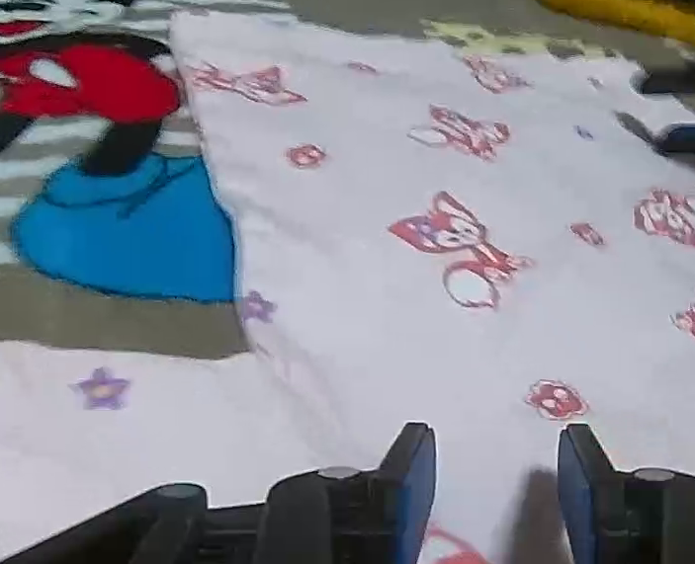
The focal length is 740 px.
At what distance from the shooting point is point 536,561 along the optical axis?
14.9 centimetres

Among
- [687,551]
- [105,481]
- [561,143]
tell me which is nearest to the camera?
[687,551]

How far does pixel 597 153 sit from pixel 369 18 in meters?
0.161

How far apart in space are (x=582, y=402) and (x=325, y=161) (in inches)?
4.78

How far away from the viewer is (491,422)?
0.178 m

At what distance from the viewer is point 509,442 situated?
0.174 m

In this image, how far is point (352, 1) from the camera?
0.417 meters

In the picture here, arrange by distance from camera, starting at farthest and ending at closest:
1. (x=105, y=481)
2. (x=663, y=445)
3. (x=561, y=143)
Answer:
(x=561, y=143), (x=663, y=445), (x=105, y=481)

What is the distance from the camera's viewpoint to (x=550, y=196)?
0.882ft

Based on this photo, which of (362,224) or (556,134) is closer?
(362,224)

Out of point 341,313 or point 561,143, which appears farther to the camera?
point 561,143

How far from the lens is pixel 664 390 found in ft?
0.647

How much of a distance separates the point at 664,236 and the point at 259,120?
162 mm

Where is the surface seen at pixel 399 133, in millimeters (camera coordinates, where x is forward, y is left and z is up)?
(281, -19, 57)

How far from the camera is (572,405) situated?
0.187m

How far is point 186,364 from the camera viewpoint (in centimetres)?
17.0

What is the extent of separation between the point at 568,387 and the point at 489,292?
39 mm

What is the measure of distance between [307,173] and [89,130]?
0.267ft

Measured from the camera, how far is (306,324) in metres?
0.192

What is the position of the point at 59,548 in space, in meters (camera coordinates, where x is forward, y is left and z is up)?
(0.083, 0.037, -0.032)

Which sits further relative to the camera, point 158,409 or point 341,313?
point 341,313

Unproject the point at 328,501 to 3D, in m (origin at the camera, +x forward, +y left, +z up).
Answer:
(0.098, 0.003, -0.030)

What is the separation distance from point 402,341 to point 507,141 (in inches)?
5.43
